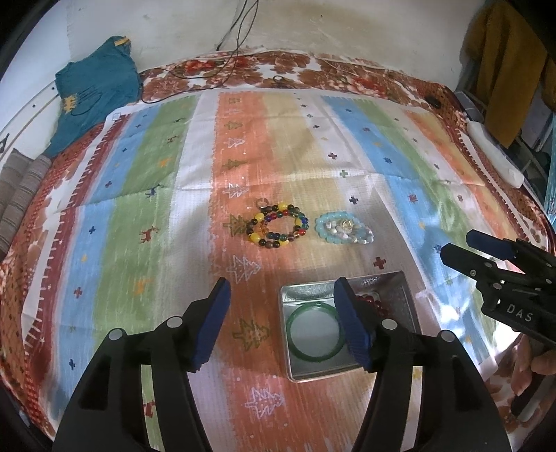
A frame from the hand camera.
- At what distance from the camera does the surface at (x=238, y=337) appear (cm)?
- The camera is 21.2 cm from the surface at (x=238, y=337).
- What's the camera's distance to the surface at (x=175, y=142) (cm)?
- 38.9 cm or so.
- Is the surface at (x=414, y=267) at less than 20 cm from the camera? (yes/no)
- No.
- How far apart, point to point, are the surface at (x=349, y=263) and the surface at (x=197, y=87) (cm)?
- About 70.1 cm, straight-line.
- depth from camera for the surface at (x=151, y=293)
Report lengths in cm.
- Somewhere near 22.5 cm.
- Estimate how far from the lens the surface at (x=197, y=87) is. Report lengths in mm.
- 561 mm.
